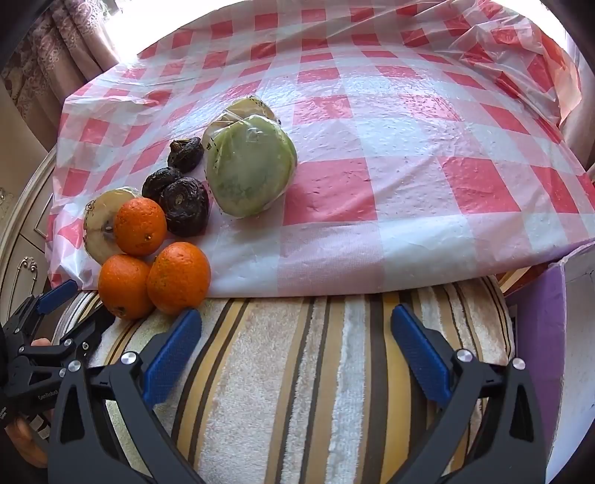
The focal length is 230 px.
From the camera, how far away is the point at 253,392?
0.078 meters

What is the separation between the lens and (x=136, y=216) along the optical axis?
11.3 cm

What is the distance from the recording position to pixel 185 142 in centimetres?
18.3

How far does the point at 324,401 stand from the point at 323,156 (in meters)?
0.153

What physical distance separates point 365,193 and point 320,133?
0.077 meters

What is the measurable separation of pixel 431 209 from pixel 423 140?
71mm

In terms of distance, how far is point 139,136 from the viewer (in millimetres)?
305

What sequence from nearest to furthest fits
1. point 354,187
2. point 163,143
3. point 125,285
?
point 125,285 → point 354,187 → point 163,143

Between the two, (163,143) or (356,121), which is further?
(163,143)

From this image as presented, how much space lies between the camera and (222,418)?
7.0 centimetres

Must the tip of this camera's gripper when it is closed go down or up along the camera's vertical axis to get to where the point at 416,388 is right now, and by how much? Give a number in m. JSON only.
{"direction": "down", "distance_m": 0.022}

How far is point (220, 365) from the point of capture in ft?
0.290

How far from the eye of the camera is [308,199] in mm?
143

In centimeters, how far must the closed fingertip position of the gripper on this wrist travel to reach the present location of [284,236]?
4.3

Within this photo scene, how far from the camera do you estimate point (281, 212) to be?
143 millimetres

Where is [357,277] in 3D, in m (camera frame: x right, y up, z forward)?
(0.031, -0.017, 0.114)

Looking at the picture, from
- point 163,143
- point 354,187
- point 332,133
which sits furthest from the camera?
point 163,143

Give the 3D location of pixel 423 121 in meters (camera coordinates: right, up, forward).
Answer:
(0.115, 0.111, 0.162)

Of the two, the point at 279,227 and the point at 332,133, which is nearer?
the point at 279,227

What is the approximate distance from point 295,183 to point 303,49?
1.394ft

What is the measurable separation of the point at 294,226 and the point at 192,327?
8.0cm

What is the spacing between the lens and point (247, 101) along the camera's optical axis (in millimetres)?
159

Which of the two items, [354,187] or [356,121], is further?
[356,121]

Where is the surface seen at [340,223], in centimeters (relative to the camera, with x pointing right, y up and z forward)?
(2.5, 1.2, 13.0)

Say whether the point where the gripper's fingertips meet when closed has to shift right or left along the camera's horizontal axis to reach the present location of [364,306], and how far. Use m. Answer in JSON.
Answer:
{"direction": "right", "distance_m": 0.033}

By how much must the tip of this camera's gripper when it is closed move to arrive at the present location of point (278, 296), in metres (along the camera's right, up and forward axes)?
(-0.011, 0.009, -0.009)

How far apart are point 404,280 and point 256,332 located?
7.9cm
